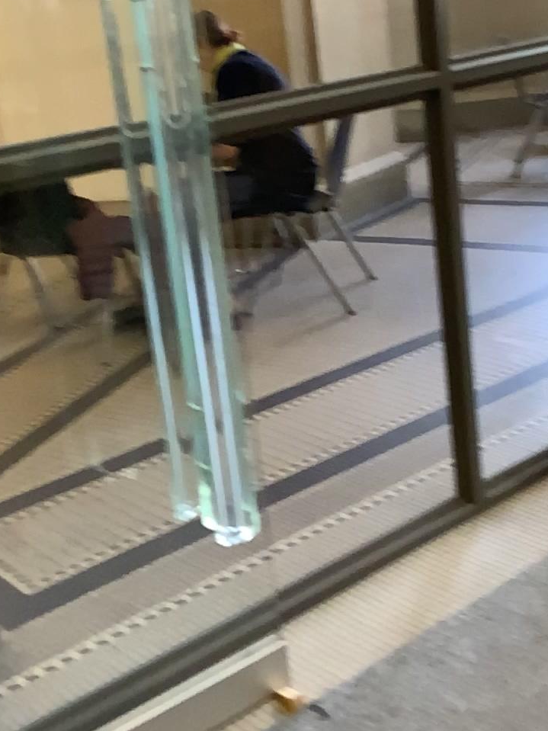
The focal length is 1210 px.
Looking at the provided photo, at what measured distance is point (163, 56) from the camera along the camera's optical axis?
210 cm

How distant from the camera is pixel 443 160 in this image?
2.80 metres

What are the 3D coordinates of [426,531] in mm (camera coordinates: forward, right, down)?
(3081, 385, 418)

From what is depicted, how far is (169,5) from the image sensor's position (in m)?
2.09

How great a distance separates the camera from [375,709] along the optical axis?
96.2 inches

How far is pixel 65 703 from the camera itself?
8.45 ft

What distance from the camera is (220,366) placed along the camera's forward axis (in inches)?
89.9

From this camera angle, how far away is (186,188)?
216 centimetres

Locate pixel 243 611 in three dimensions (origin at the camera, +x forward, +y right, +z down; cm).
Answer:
(284, -7, 56)

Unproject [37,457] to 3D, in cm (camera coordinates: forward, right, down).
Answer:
(391, -74, 29)

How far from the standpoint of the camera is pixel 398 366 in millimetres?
4348

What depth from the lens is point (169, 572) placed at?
3.12 metres
